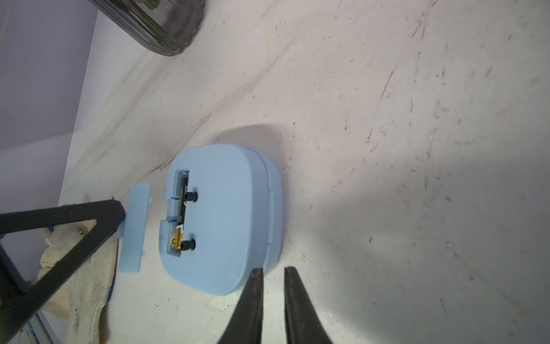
- Work out how much the end effector should move sideways and vertically to point at the alarm seen at [229, 214]. (in inches) Positive means left and down.
= (1.0, -0.5)
- Which way must you shift to be aligned with the blue cover seen at [135, 226]: left or right?
= left
- Along the approach direction, how far must the gripper still advance to reach the alarm seen at [229, 214]? (in inches)
= 1.2
